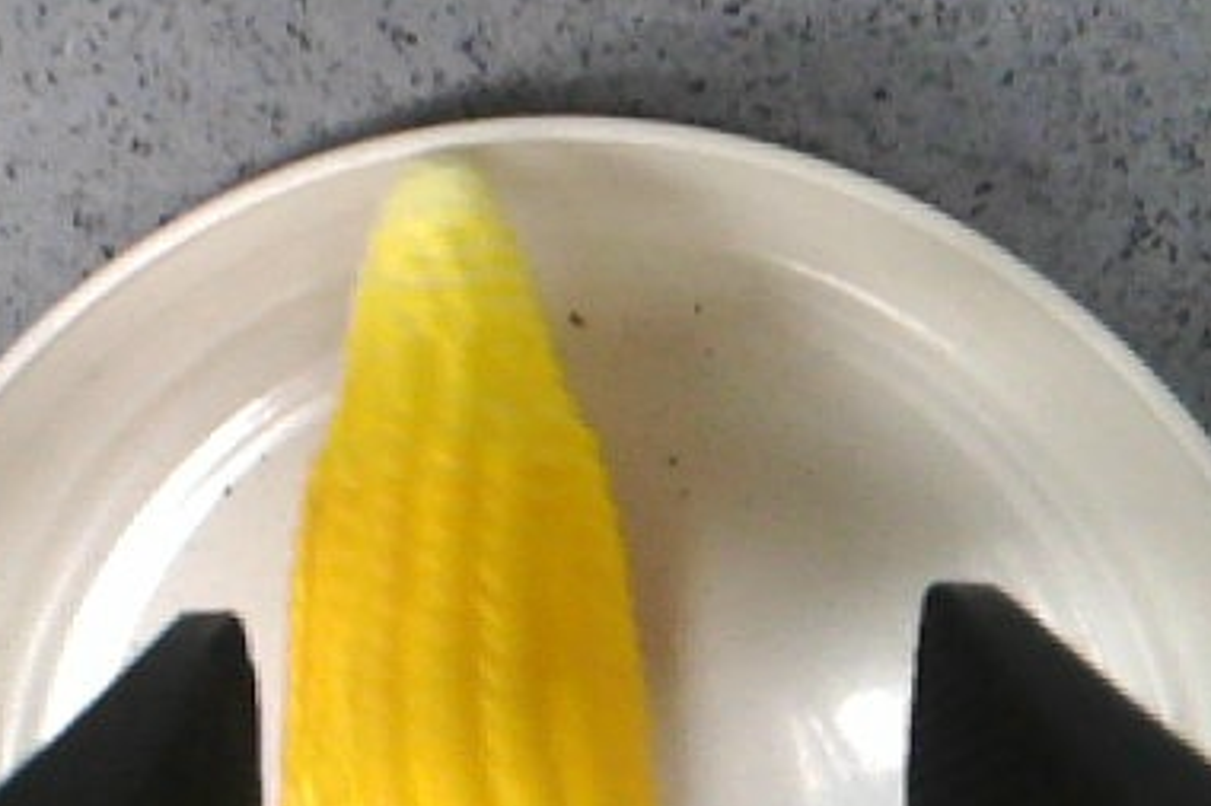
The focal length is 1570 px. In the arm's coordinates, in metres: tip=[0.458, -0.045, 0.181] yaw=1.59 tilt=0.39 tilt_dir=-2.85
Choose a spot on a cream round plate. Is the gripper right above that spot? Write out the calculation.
Cream round plate: pixel (849, 406)
Where the gripper would land: (637, 553)
Gap right in the image ~ 0.026 m
Gap up in the image ~ 0.017 m
Image right, in the arm's axes = (cos(yaw), sin(yaw)) = (cos(1.59), sin(1.59)) = (-0.019, 1.000)
Image up, in the arm's axes = (-sin(yaw), cos(yaw)) = (-1.000, -0.019)
Move = gap right * image right + gap up * image up = 0.026 * (-0.019, 1.000) + 0.017 * (-1.000, -0.019) = (-0.017, 0.026) m
Target = tip + move = (0.458, -0.045) + (-0.017, 0.026) = (0.441, -0.019) m
Distance to move = sqrt((-0.017)**2 + 0.026**2) = 0.031 m
Lined up (within 0.02 m)? 0.031 >= 0.02, so no
